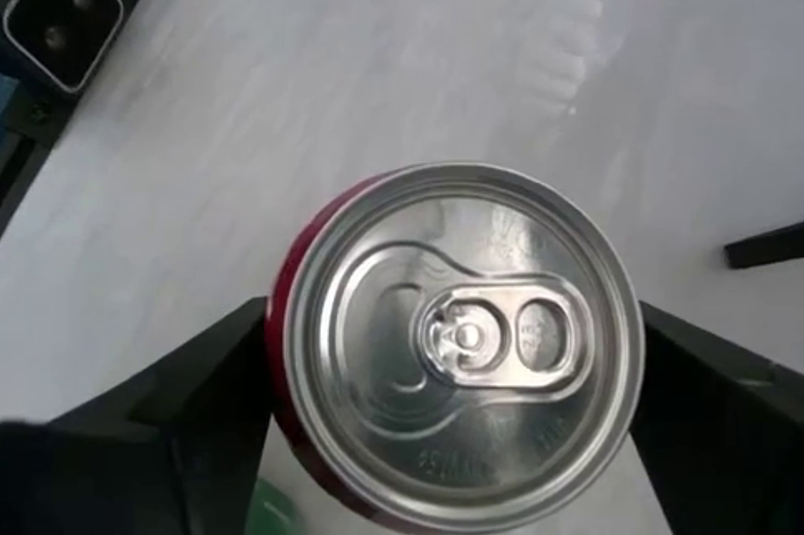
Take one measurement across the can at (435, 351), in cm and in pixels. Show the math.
Physical span ~ 5.9 cm
Endpoints: (272, 372), (639, 325)
Span in pixels = sqrt((639 - 272)**2 + (372 - 325)**2) = 370 px
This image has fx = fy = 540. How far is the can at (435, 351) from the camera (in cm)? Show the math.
Distance from the camera = focal length * physical span / span in pixels = 540 * 5.9 / 370 = 8.6 cm
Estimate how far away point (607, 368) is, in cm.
8.7
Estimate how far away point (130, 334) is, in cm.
20.2
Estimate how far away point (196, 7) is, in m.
0.232
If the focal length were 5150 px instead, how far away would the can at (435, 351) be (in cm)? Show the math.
Distance from the camera = focal length * physical span / span in pixels = 5150 * 5.9 / 370 = 82.1 cm
